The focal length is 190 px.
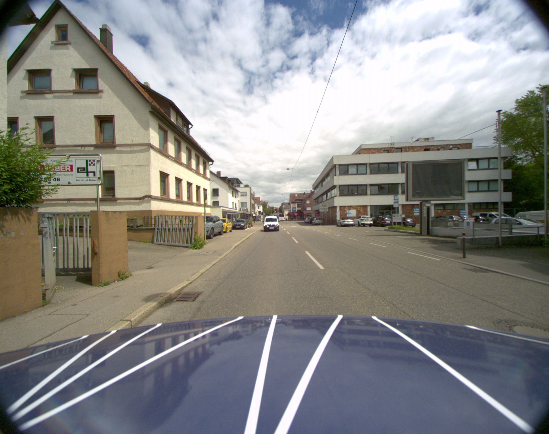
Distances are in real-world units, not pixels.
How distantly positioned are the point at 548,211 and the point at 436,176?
6582 mm

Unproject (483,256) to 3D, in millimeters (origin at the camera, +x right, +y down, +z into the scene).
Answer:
(7886, 1394, 7307)

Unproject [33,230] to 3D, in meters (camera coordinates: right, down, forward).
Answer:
(-4.02, 0.18, 3.20)

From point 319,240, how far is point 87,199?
46.1ft

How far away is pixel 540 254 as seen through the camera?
6.98 m

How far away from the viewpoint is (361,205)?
110ft

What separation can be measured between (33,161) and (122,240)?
7.59 ft

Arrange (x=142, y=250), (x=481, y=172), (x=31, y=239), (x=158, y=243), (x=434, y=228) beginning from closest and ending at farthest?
(x=31, y=239)
(x=142, y=250)
(x=158, y=243)
(x=434, y=228)
(x=481, y=172)

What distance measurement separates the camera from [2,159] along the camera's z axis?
2.75 m

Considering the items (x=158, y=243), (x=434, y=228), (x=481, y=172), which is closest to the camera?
(x=158, y=243)

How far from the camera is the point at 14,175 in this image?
109 inches

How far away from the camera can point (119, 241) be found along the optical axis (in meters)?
4.77

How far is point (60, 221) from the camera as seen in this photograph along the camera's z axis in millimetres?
4822

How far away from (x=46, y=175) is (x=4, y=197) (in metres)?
0.58

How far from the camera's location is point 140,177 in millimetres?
10602

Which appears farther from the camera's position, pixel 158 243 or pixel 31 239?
pixel 158 243

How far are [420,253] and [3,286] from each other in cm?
1156

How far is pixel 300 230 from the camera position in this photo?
2375cm

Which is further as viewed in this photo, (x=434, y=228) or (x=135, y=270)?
(x=434, y=228)

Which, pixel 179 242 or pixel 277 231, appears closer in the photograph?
pixel 179 242

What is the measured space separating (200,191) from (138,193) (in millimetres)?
7535

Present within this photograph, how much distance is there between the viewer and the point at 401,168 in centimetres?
3296

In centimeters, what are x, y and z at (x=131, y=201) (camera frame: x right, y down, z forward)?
(-790, -99, 1054)
